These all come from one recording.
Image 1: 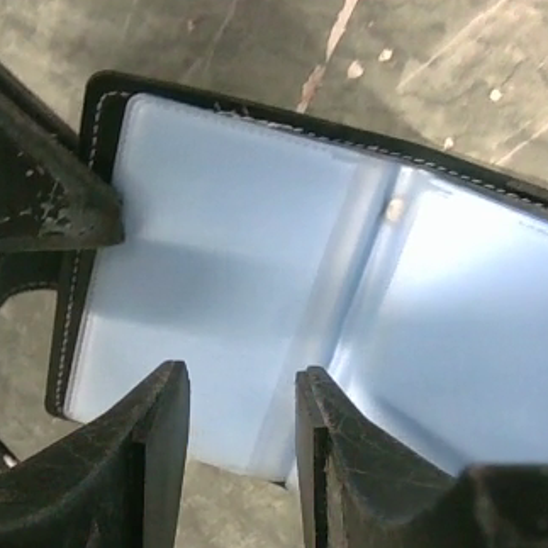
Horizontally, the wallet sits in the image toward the right.
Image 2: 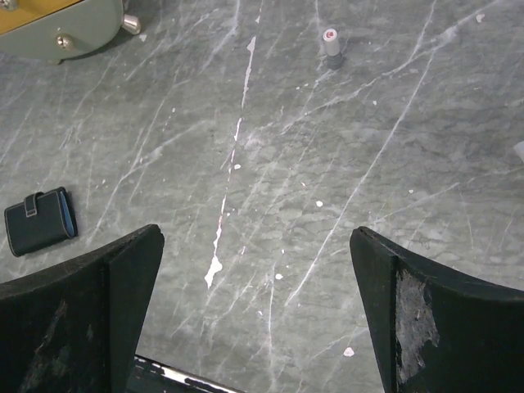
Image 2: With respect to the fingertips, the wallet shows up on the left side of the frame.
